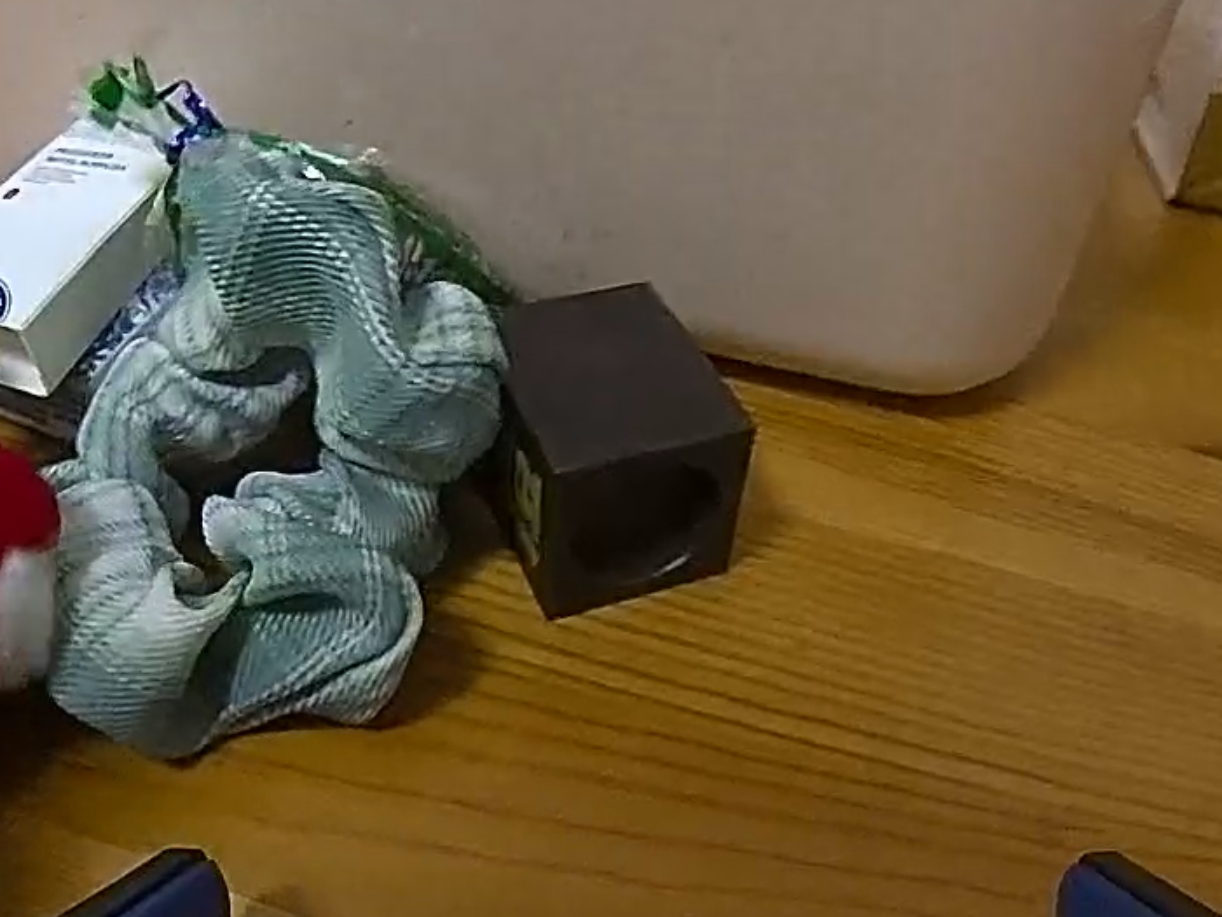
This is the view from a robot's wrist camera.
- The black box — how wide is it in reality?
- 3.9 centimeters
